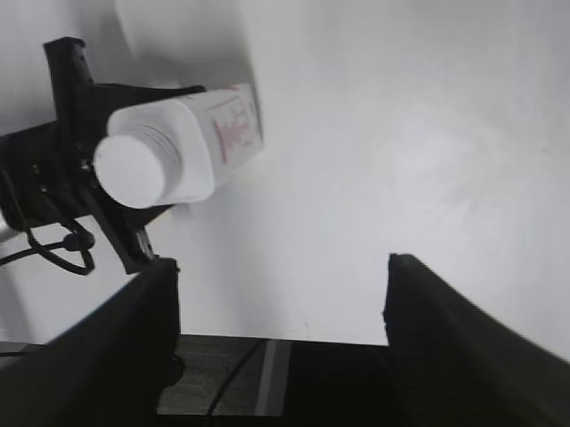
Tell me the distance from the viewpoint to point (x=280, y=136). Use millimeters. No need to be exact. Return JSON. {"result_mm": 315}
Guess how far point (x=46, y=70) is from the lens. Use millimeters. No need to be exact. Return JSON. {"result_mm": 356}
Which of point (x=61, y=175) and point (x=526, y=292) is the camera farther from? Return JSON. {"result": "point (x=526, y=292)"}
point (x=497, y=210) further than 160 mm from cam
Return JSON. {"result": true}
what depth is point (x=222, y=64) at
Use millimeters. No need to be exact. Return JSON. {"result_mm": 308}
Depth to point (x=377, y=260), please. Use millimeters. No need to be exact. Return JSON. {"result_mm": 329}
